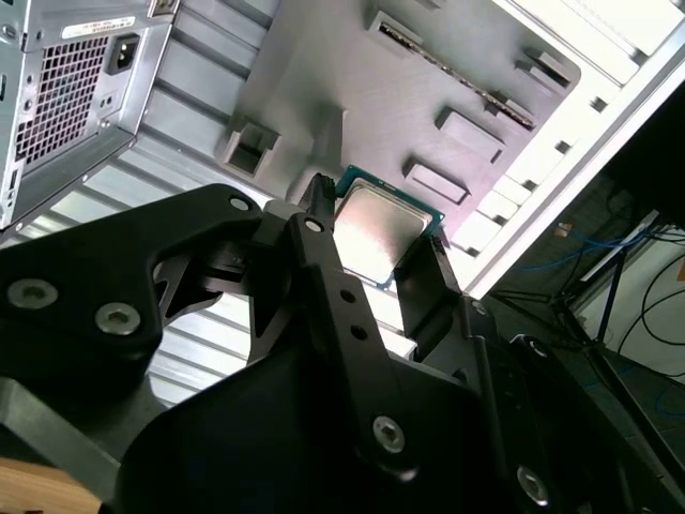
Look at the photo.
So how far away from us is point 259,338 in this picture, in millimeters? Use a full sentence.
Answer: Along the camera's viewing axis, point 259,338 is 105 mm out.
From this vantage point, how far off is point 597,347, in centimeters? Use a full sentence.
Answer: From the lens, point 597,347 is about 115.3 cm away.
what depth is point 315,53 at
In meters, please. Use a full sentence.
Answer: The depth of point 315,53 is 0.308 m.
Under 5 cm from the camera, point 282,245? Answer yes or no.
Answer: No
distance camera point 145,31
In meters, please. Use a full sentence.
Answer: In camera coordinates, point 145,31 has a depth of 0.291 m.
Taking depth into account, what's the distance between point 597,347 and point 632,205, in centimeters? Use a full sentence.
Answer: As the crow flies, point 597,347 to point 632,205 is 47.7 cm.
